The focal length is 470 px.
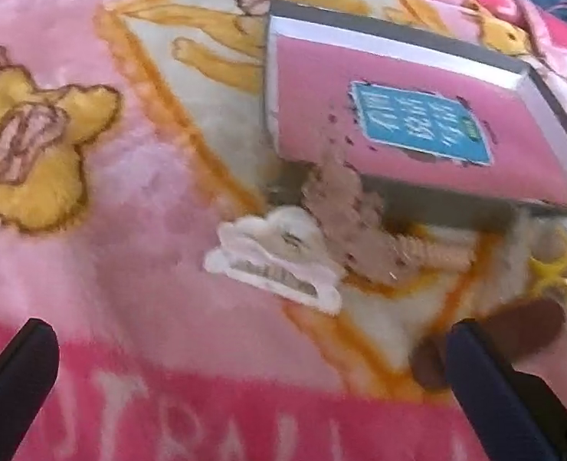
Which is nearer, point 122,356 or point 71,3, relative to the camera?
point 122,356

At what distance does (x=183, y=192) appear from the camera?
0.287 m

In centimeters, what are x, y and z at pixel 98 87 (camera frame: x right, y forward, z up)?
(-14.3, 33.4, 11.0)

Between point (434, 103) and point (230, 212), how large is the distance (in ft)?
0.775

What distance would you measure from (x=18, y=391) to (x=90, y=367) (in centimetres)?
12.9

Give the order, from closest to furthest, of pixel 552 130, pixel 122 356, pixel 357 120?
pixel 122 356, pixel 357 120, pixel 552 130

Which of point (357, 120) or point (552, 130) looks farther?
point (552, 130)

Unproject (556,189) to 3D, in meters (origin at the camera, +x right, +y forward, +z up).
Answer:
(0.250, 0.379, 0.033)

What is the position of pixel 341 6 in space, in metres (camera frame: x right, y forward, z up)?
(0.070, 0.499, 0.256)

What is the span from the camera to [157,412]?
0.200m

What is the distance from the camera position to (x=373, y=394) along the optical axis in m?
0.231

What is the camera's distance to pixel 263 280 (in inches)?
9.91

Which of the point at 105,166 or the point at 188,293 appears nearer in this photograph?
the point at 188,293

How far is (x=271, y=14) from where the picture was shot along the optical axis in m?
0.406

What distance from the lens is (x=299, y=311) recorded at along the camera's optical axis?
0.253m

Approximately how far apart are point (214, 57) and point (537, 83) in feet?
1.140

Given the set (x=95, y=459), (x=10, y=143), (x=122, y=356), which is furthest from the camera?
(x=10, y=143)

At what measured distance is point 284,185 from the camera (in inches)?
11.23

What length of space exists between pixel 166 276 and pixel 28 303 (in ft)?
0.248

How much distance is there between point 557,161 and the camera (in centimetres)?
40.8

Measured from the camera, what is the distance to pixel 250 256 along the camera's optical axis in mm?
243

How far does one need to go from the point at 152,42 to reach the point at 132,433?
0.321 m

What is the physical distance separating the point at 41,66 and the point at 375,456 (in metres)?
0.369
